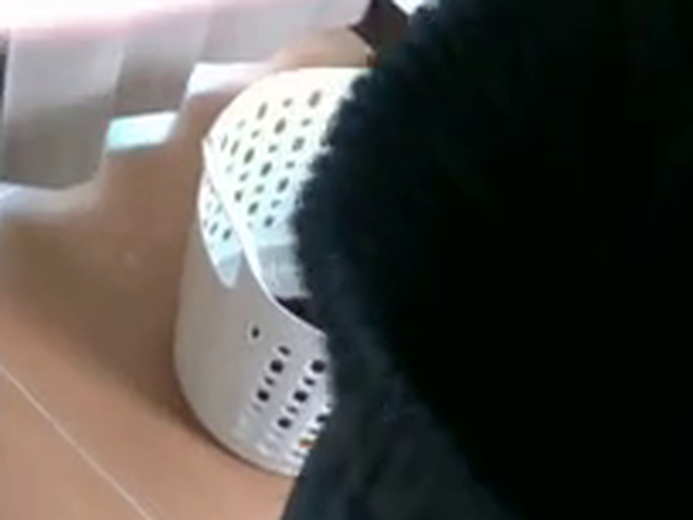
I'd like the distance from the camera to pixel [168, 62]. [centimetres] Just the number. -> 141.4
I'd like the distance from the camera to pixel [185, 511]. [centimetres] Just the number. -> 114.5
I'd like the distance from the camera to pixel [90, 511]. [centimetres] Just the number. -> 111.0
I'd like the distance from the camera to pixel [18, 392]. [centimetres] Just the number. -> 118.0
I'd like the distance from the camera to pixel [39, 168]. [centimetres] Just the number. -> 133.8
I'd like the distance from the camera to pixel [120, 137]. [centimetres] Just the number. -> 144.5
